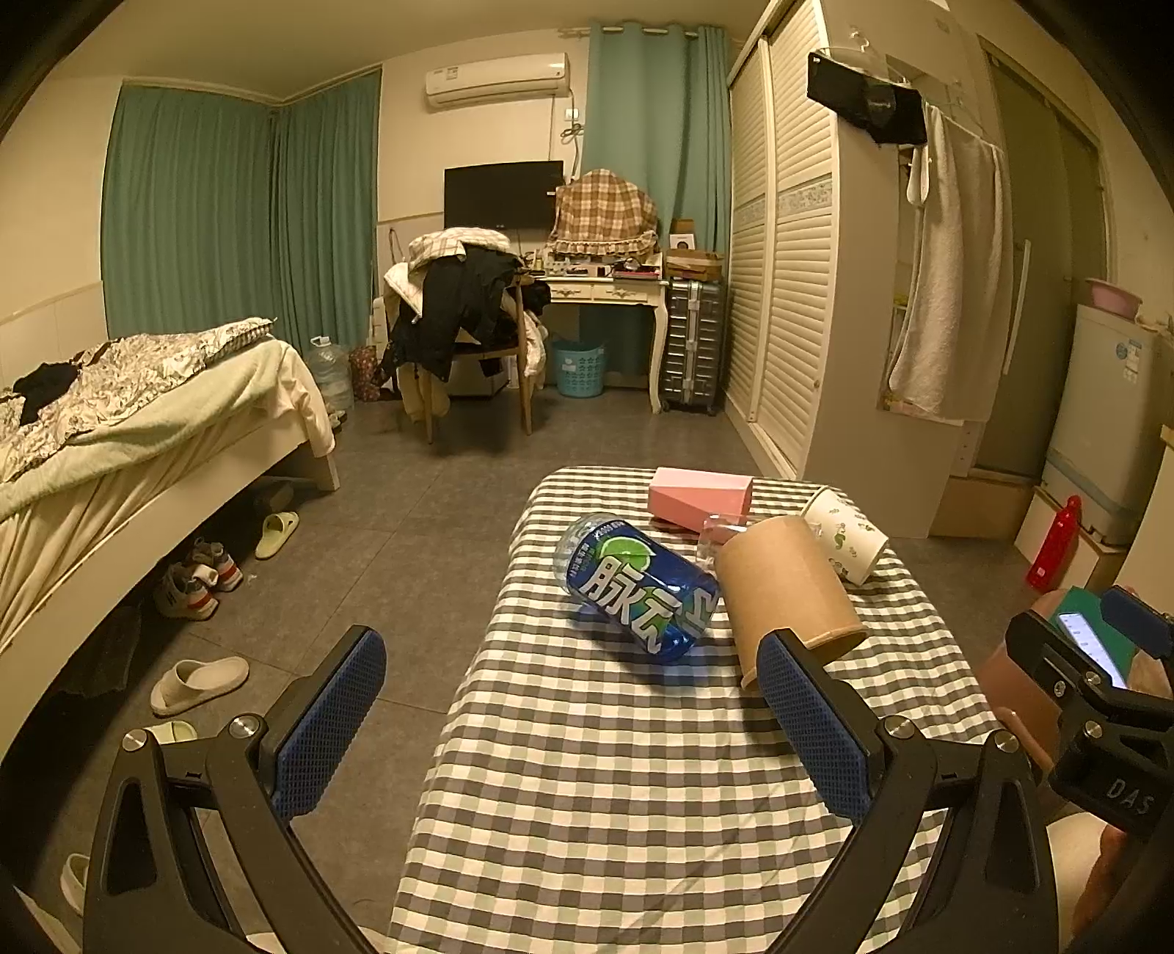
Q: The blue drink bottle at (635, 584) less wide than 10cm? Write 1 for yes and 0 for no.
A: 1
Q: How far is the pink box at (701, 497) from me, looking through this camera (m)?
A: Approximately 0.411m
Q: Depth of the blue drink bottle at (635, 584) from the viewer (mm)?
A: Approximately 284mm
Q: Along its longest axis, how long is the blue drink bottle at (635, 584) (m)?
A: Approximately 0.124m
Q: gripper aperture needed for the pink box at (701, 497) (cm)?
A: Approximately 6.0cm
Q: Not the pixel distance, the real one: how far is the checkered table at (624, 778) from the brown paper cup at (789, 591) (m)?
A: Approximately 0.140m
